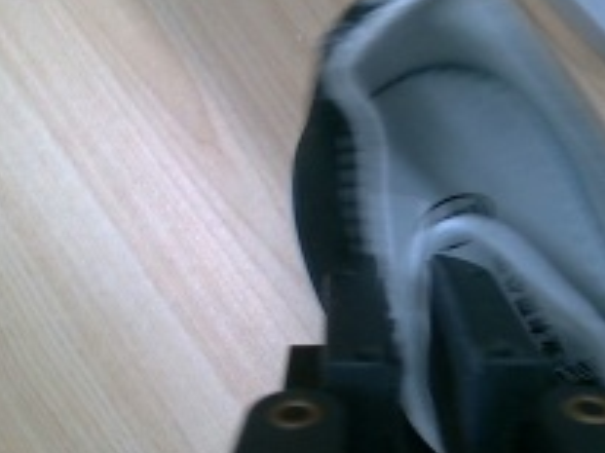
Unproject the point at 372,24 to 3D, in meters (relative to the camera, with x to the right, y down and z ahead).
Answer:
(0.013, -0.038, 0.120)

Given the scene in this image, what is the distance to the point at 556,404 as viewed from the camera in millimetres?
68

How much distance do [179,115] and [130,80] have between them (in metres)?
0.020

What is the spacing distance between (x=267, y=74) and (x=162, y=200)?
48 millimetres

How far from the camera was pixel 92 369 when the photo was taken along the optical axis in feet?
0.631

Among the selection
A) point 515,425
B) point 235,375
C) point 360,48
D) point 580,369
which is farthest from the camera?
point 235,375

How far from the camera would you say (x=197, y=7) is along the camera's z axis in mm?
197

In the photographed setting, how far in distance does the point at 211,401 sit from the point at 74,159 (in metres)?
0.085

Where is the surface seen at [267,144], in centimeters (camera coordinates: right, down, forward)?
(-1.0, -2.3, 18.6)

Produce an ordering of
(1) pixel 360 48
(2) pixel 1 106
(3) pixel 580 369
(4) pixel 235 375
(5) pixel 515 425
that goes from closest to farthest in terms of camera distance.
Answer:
(5) pixel 515 425
(3) pixel 580 369
(1) pixel 360 48
(4) pixel 235 375
(2) pixel 1 106

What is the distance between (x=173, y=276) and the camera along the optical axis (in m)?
0.189

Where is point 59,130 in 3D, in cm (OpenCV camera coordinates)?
(-7.4, -2.9, 20.4)

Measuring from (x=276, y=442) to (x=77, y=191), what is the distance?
0.504 feet

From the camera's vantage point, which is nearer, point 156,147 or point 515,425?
point 515,425

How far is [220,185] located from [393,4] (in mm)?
85

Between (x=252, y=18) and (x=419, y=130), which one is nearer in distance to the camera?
(x=419, y=130)

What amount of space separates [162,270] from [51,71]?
74mm

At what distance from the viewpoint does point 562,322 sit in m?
0.103

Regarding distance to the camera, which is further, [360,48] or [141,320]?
[141,320]

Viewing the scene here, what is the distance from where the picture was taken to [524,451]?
71 mm

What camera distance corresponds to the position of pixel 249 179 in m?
0.186

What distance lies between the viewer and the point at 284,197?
18.3 cm

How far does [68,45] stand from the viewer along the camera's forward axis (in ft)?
0.679
